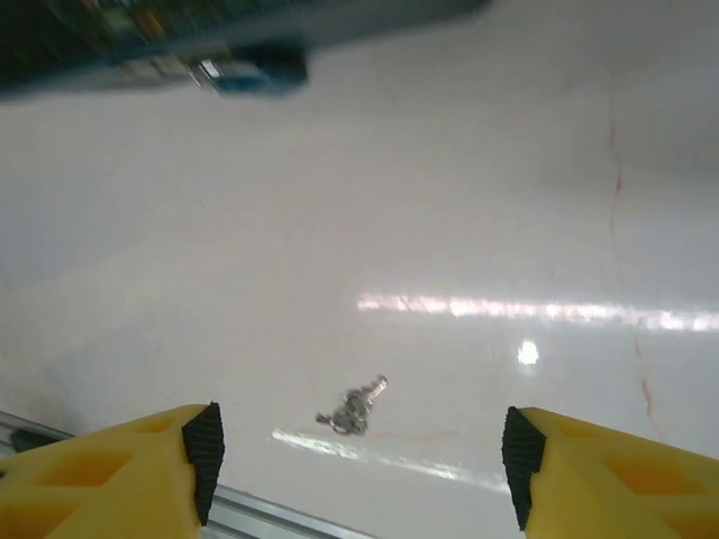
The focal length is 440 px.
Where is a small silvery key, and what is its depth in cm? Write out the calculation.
Pixel: (348, 420)
Edges: (346, 393), (366, 420)
Apparent size = √((366 - 346)² + (420 - 393)²) = 34 px
Actual size ≈ 1.7 cm
Distance = focal length × actual size / apparent size = 440 × 1.7 / 34 = 22.0 cm
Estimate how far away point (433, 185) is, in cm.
16.2
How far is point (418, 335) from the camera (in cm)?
18.9
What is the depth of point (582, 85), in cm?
13.1
